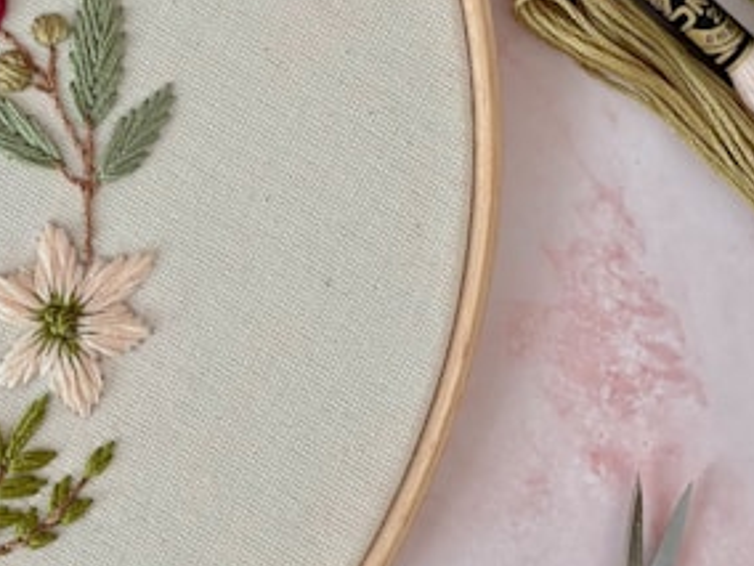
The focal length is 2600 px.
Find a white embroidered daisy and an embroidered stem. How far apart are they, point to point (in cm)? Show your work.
White embroidered daisy: at (67, 317), depth ≈ 36.4 cm
Embroidered stem: at (73, 134), depth ≈ 36.7 cm
Offset in the image plane ≈ 2.6 cm
Depth offset = 36.7 - 36.4 = 0.3 cm
Straight-line distance = √(offset in the image plane² + depth offset²) = √(2.6² + 0.3²) = 2.6 cm
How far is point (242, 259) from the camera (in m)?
0.368
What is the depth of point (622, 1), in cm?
37.9
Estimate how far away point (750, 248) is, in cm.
39.1
